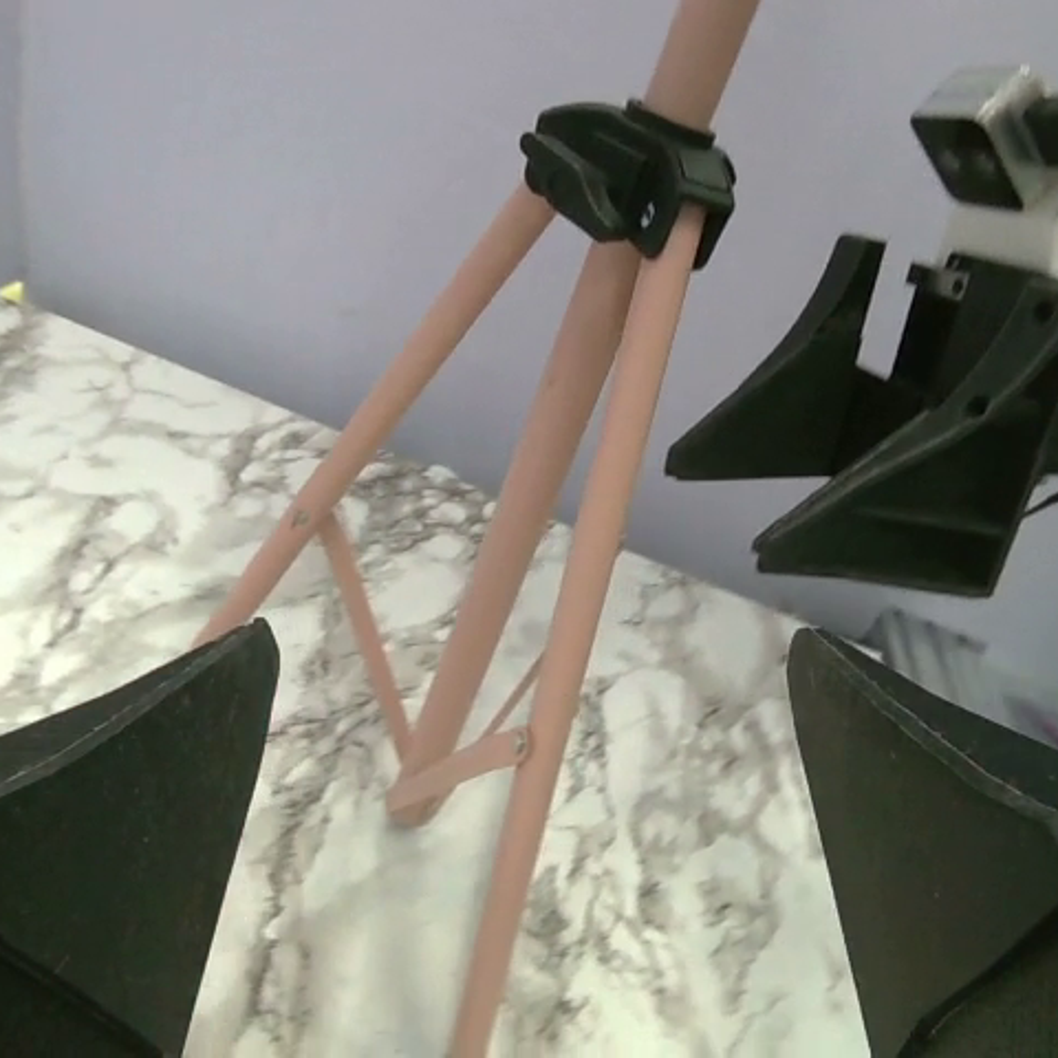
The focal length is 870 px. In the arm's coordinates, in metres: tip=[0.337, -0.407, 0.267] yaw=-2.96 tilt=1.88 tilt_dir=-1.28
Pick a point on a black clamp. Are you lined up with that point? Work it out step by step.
Black clamp: pixel (618, 170)
Where the gripper would land, going straight down: below the picture
Offset right in the picture ≈ -0.002 m
Offset up in the picture ≈ 0.116 m
Picture right, in the arm's axes = (cos(yaw), sin(yaw)) = (cos(-2.96), sin(-2.96)) = (-0.984, -0.181)
Picture up, in the arm's axes = (-sin(yaw), cos(yaw)) = (0.181, -0.984)
Move = offset right * picture right + offset up * picture up = -0.002 * (-0.984, -0.181) + 0.116 * (0.181, -0.984) = (0.023, -0.114) m
Goal = tip + move = (0.337, -0.407) + (0.023, -0.114) = (0.360, -0.521) m
Distance to move = sqrt(0.023^2 + (-0.114)^2) = 0.116 m
Lined up (within 0.02 m)? 0.116 >= 0.02, so no
